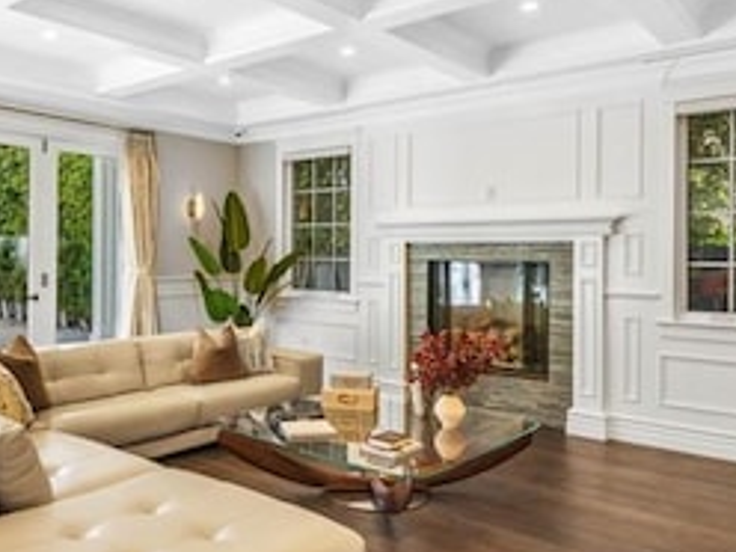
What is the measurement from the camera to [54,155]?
18.9 feet

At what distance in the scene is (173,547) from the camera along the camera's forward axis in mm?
1972

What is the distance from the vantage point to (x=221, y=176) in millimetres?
7181

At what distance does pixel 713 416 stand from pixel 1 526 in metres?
4.22

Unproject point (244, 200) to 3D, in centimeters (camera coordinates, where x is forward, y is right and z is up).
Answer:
(727, -135, 80)

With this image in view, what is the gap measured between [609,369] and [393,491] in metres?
2.38

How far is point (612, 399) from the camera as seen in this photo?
5059 millimetres

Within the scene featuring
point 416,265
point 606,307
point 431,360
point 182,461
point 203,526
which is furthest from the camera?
point 416,265

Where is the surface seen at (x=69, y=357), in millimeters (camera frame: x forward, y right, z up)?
(4181, -1863, -499)

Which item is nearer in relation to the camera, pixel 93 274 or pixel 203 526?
pixel 203 526

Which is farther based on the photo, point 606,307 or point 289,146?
point 289,146

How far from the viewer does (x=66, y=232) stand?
19.6 ft

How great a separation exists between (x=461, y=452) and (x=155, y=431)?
1829 mm

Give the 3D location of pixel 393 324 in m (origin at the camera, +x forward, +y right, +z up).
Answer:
(6.03, 0.16, -0.41)

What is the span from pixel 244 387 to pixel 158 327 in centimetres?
228

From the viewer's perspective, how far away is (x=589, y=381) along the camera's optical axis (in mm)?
5107

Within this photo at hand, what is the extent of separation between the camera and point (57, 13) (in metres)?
3.81

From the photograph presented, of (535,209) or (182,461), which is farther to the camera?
(535,209)

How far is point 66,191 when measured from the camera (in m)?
5.96

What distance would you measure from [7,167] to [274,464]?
3778 mm

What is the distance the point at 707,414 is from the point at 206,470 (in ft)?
10.4

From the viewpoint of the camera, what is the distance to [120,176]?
20.7ft

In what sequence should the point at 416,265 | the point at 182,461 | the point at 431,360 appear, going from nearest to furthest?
the point at 431,360 < the point at 182,461 < the point at 416,265
